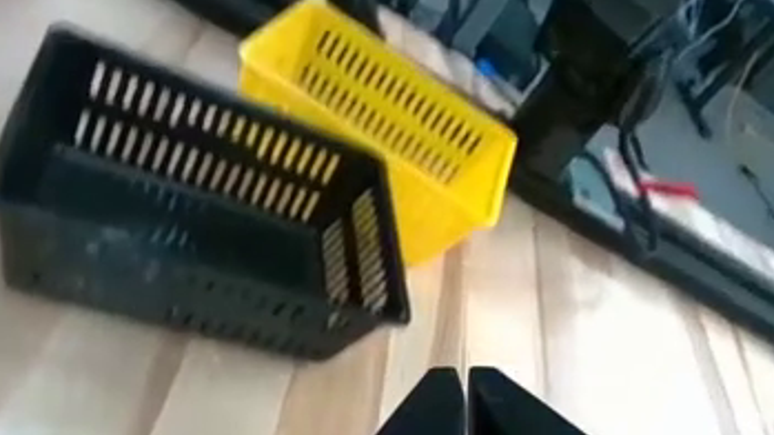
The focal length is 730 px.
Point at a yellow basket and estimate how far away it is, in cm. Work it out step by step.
Position in the image: (322, 69)
Edge pixels: (283, 13), (485, 226)
Apparent size = sqrt((485 - 283)**2 + (226 - 13)**2) = 294 px
Real size ~ 16.4 cm
Depth = focal length * real size / apparent size = 730 * 16.4 / 294 = 40.7 cm
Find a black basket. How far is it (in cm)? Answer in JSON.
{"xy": [196, 218], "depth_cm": 33.8}
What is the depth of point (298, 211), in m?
0.366
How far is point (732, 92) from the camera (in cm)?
448.7
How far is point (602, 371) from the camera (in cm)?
44.0
